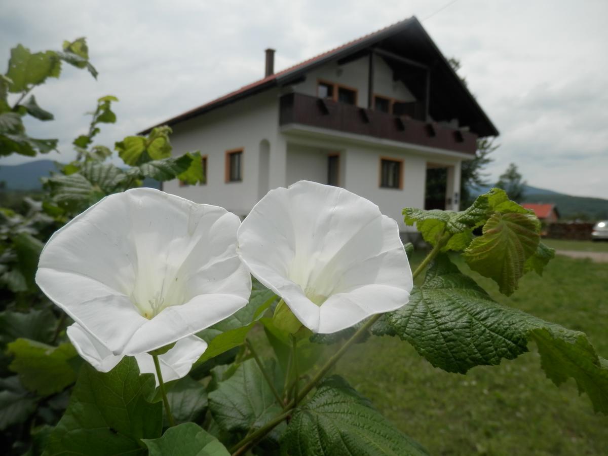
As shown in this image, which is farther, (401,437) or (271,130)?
(271,130)

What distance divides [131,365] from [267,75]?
45.3 ft

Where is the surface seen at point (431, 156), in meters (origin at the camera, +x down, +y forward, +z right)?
(-2.44, 13.88, 4.33)

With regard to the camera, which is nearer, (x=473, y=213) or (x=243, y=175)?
(x=473, y=213)

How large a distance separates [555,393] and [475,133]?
1307 centimetres

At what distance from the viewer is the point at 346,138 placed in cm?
1093

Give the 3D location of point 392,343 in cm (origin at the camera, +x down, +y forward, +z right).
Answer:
(127, 448, 97)

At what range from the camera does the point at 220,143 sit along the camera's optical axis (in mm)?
12320

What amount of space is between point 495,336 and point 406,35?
13.2 metres

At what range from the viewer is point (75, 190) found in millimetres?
1049

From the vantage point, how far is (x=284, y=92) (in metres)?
10.1

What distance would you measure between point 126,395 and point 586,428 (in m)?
3.37

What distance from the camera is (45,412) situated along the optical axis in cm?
106

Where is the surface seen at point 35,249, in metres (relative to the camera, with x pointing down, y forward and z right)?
(0.07, 1.26, -0.83)

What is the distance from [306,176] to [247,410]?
1112cm

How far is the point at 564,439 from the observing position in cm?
267

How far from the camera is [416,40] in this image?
12234 millimetres

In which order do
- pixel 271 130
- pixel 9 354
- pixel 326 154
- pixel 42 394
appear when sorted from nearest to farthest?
pixel 42 394, pixel 9 354, pixel 271 130, pixel 326 154

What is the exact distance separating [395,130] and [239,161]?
462 centimetres

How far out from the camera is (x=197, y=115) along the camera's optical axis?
12.7 meters

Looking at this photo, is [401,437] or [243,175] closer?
[401,437]

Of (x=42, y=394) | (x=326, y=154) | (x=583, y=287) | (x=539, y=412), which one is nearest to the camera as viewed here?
(x=42, y=394)

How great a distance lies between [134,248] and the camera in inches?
14.6
